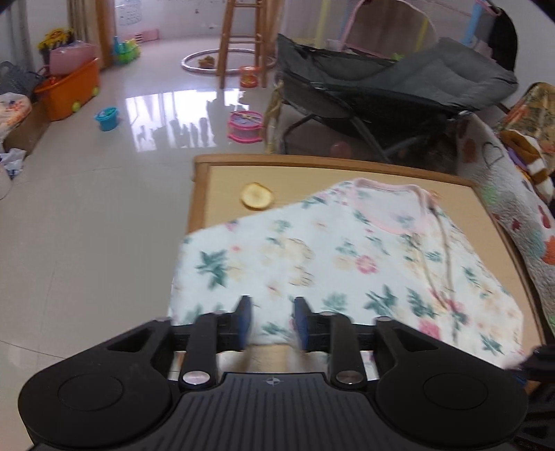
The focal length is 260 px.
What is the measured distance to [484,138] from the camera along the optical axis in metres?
0.785

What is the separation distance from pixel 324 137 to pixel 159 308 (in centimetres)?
105.4

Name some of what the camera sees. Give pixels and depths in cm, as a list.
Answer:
- floral garment (312, 253): 25.1 cm

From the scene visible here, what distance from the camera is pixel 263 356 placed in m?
0.201

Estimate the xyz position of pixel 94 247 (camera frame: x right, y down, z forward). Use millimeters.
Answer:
(-628, 26, 751)

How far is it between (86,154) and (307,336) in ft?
4.727

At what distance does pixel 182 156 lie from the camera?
3.504 feet

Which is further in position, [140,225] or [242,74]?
[242,74]

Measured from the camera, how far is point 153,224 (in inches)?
32.99

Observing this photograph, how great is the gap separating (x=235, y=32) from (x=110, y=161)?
281.5 cm

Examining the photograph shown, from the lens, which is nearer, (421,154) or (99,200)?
(99,200)

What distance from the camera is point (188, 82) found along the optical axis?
1.592m

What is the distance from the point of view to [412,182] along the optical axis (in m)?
0.366

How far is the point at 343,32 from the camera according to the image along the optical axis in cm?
92.6

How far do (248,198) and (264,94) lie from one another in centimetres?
153.7

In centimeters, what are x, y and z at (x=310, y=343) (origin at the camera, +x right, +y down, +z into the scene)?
(1.4, 4.1, 9.8)

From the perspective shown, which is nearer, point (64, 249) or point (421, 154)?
point (64, 249)

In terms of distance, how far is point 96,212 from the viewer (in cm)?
83.7
